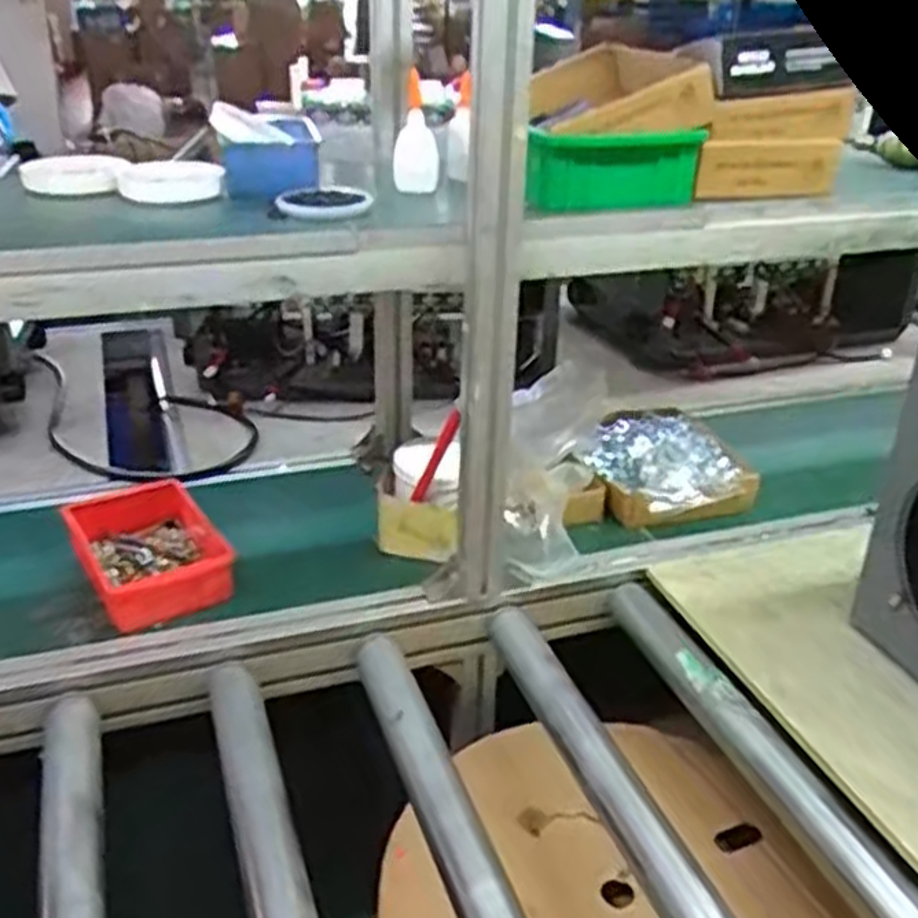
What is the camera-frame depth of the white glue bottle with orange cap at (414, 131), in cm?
98.5
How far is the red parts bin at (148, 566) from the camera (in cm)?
106.7
